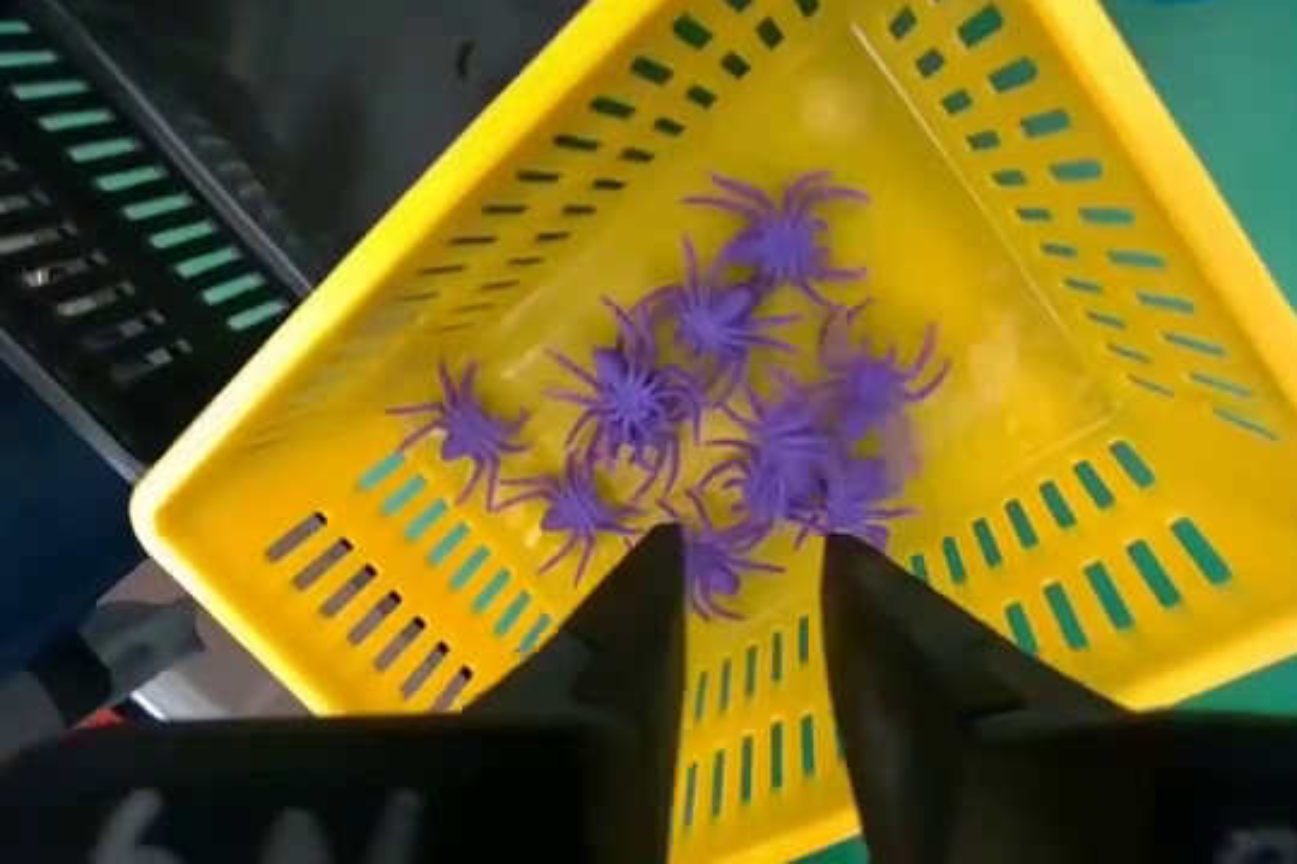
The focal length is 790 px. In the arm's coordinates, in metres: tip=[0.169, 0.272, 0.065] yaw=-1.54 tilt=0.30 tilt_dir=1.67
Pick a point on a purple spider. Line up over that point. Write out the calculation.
Purple spider: pixel (477, 434)
Where the gripper would land: (791, 471)
Gap right in the image ~ -0.058 m
Gap up in the image ~ 0.003 m
Image right, in the arm's axes = (cos(yaw), sin(yaw)) = (cos(-1.54), sin(-1.54)) = (0.031, -1.000)
Image up, in the arm's axes = (-sin(yaw), cos(yaw)) = (1.000, 0.031)
Move = gap right * image right + gap up * image up = -0.058 * (0.031, -1.000) + 0.003 * (1.000, 0.031) = (0.001, 0.058) m
New position = tip + move = (0.169, 0.272) + (0.001, 0.058) = (0.170, 0.330) m
Length of the move = sqrt(0.001**2 + 0.058**2) = 0.058 m
Lined up already (within 0.02 m)? 0.058 >= 0.02, so no
